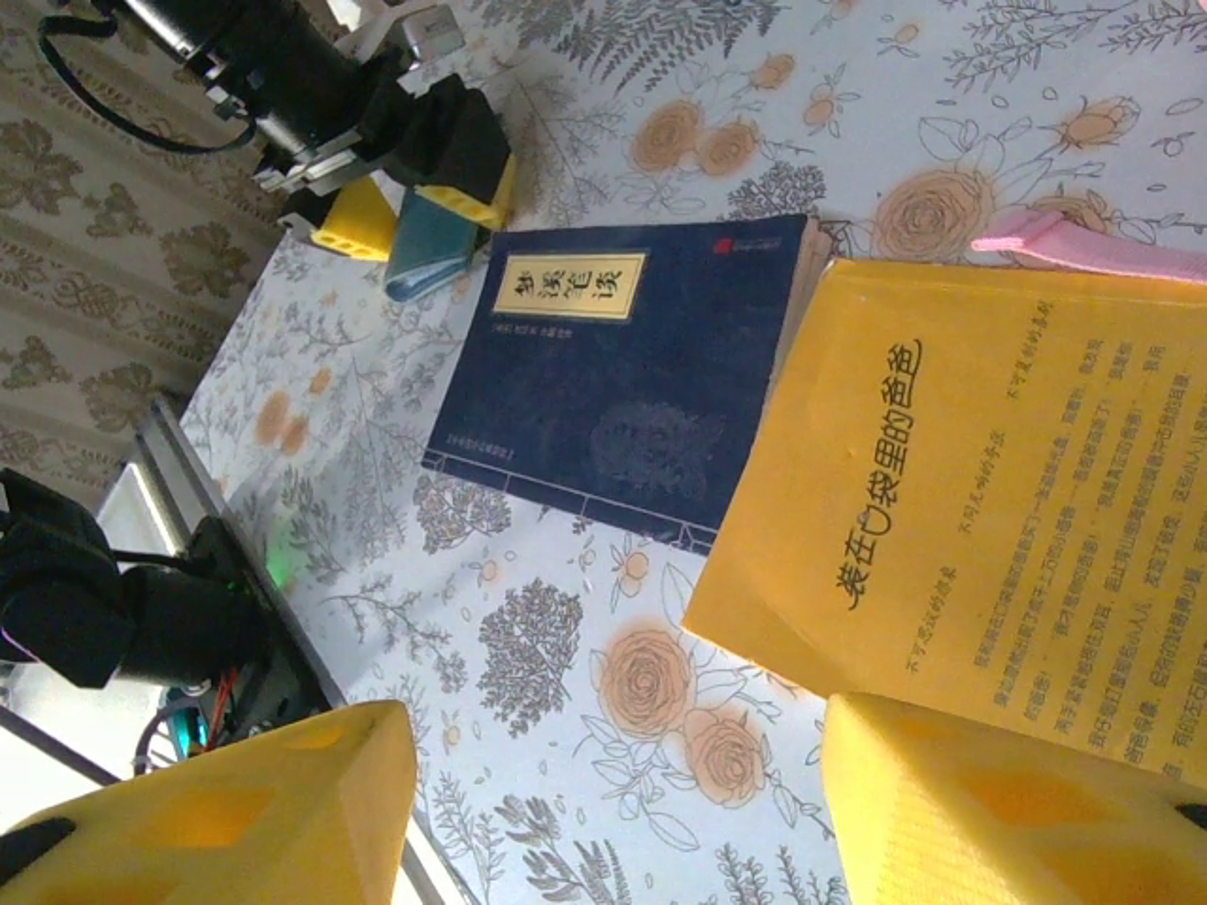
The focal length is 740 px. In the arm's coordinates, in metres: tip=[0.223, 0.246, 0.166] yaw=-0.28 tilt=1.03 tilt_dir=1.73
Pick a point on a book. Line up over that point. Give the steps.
Book: at (627, 347)
Going straight down, the gripper lands at: (936, 765)
Gap right in the picture: about -0.089 m
Gap up in the picture: about 0.167 m
Picture right, in the arm's axes = (cos(yaw), sin(yaw)) = (cos(-0.28), sin(-0.28)) = (0.961, -0.276)
Picture up, in the arm's axes = (-sin(yaw), cos(yaw)) = (0.276, 0.961)
Move = gap right * picture right + gap up * picture up = -0.089 * (0.961, -0.276) + 0.167 * (0.276, 0.961) = (-0.039, 0.185) m
New position = tip + move = (0.223, 0.246) + (-0.039, 0.185) = (0.184, 0.431) m
Length of the move = sqrt((-0.039)^2 + 0.185^2) = 0.189 m
Lined up before moving (within 0.02 m)? 0.189 >= 0.02, so no
